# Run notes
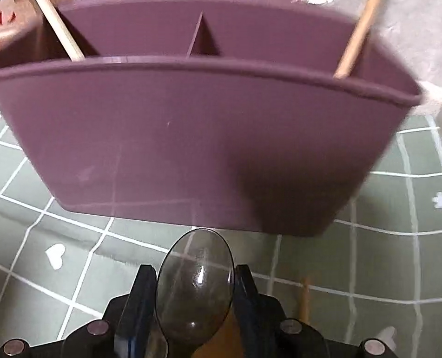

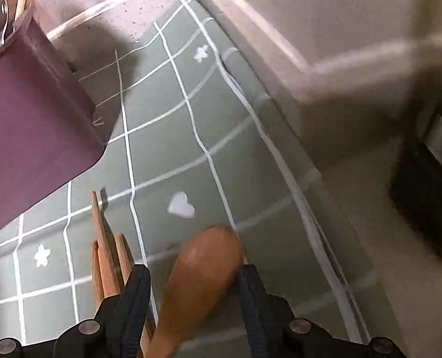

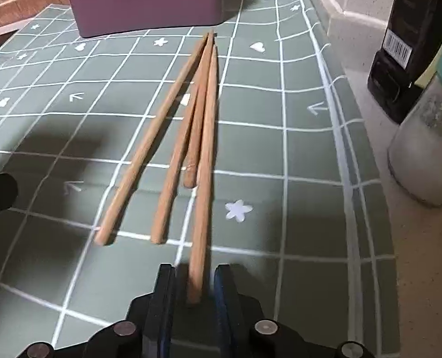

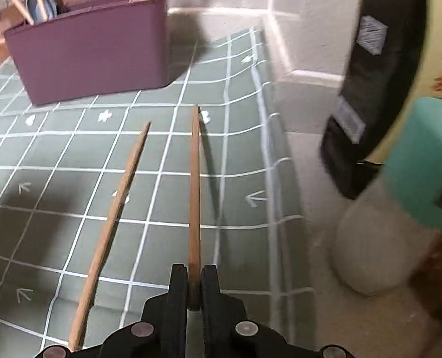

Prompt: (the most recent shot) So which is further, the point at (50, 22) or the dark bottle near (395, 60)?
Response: the point at (50, 22)

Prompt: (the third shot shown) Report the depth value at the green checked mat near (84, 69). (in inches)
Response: about 9.7 in

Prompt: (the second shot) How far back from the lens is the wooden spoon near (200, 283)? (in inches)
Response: about 4.5 in

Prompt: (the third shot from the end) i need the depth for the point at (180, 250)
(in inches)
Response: about 5.4 in

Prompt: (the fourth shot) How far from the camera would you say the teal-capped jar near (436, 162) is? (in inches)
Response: about 3.5 in

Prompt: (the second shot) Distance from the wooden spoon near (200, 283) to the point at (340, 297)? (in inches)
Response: about 2.3 in

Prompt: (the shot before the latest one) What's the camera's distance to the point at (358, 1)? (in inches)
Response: about 8.1 in

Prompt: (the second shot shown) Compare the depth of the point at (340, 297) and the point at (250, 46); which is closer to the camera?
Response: the point at (340, 297)

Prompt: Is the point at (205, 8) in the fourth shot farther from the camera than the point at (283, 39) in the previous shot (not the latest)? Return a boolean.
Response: true

